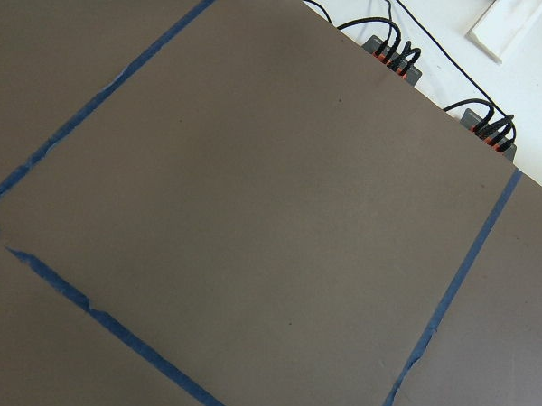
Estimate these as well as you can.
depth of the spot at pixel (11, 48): 40.5 cm
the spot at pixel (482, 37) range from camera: 66.5 cm
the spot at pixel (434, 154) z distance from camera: 47.0 cm
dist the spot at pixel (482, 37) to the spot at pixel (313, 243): 49.6 cm
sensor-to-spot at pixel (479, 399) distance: 40.2 cm
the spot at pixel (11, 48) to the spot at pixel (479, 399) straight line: 56.8 cm
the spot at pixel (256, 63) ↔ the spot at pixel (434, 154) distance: 22.2 cm
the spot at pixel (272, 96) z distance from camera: 44.9 cm
